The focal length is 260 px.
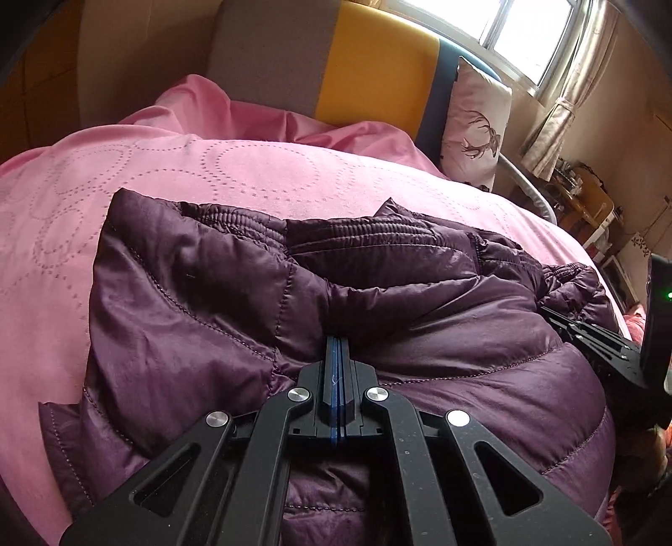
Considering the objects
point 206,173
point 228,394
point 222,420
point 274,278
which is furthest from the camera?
point 206,173

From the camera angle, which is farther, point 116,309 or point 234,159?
point 234,159

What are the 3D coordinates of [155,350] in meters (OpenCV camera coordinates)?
(-0.069, 0.027, 0.078)

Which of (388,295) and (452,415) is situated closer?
(452,415)

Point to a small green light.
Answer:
(669,295)

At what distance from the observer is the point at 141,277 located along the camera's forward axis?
9.2 cm

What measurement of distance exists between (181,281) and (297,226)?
6.4cm

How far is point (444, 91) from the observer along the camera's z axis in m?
0.697

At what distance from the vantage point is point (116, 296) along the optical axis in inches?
3.18

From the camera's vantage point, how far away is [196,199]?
179mm

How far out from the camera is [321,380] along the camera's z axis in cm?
8.8

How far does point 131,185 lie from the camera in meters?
0.168

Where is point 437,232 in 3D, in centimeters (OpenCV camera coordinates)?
(6.1, -2.9, 14.9)

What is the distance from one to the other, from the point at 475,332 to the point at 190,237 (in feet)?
0.478

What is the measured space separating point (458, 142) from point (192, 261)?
959 mm

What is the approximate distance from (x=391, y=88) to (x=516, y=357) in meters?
0.908

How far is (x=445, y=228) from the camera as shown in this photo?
6.17 inches

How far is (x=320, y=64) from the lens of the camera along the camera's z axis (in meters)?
0.602
